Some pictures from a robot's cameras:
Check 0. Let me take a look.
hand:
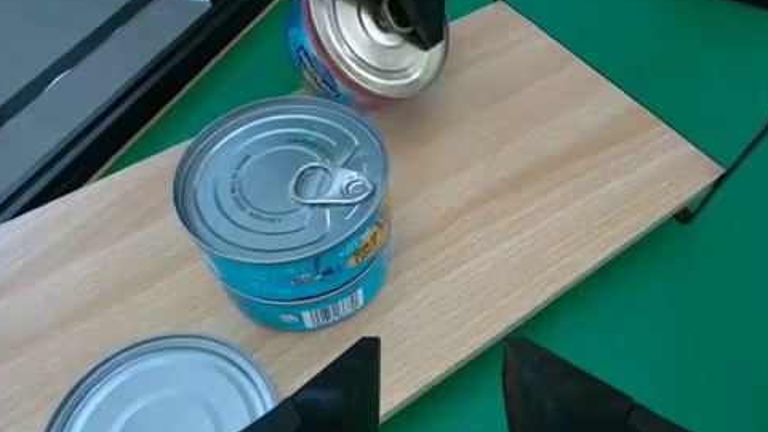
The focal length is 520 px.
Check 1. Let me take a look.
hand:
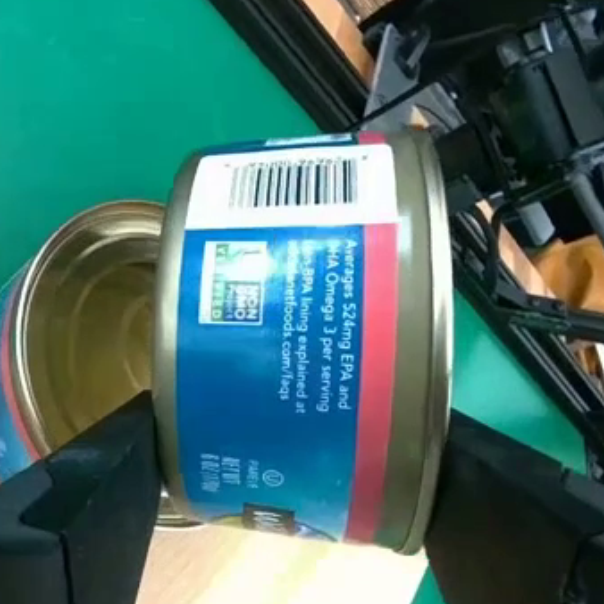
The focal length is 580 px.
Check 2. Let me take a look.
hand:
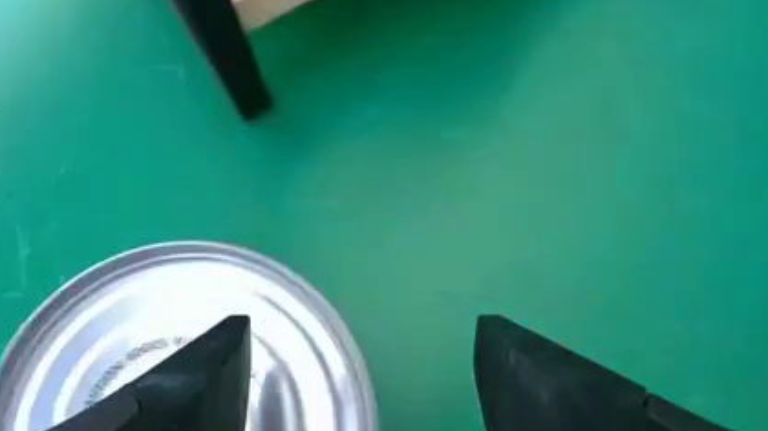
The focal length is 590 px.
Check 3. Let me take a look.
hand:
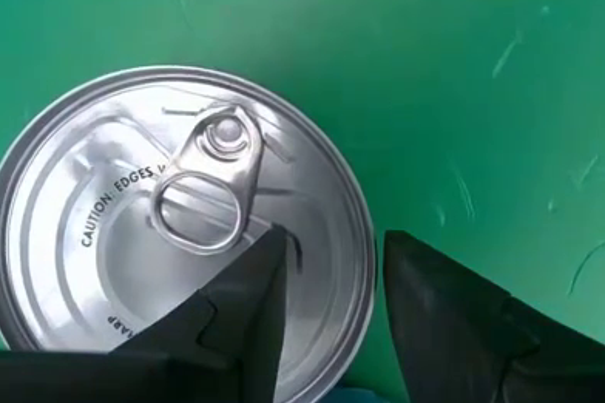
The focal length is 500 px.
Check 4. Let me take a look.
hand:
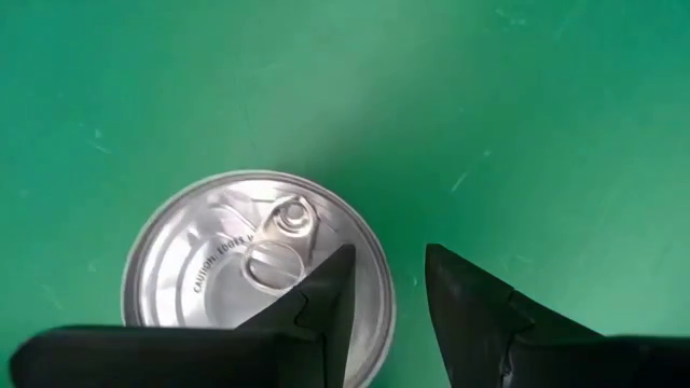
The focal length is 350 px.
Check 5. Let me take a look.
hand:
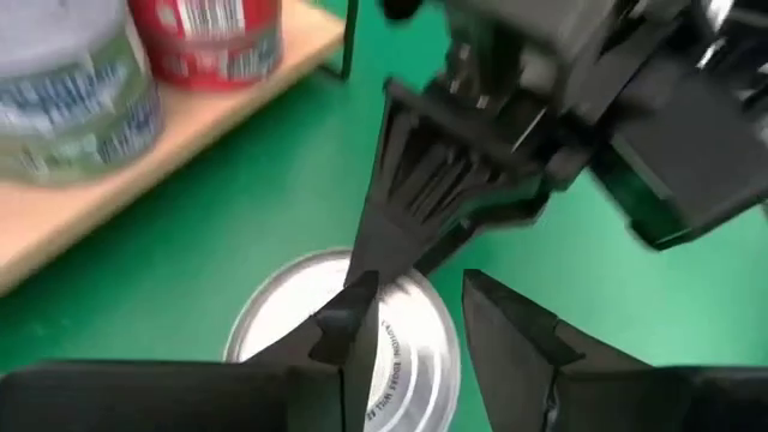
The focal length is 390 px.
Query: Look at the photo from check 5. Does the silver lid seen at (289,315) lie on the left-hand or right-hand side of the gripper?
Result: Left
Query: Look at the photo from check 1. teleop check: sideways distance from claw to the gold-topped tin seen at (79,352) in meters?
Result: 0.04 metres to the left
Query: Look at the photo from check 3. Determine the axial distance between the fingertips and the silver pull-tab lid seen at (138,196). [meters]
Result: About 0.01 metres
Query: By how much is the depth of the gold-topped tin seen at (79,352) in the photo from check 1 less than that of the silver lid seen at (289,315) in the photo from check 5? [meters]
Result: 0.02 metres
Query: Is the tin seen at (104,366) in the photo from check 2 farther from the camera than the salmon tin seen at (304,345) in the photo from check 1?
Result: Yep
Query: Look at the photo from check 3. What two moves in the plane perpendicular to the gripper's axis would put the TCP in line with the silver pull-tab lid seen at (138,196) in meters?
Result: 0.04 metres to the left, 0.01 metres up
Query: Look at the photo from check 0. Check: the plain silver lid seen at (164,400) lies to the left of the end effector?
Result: Yep
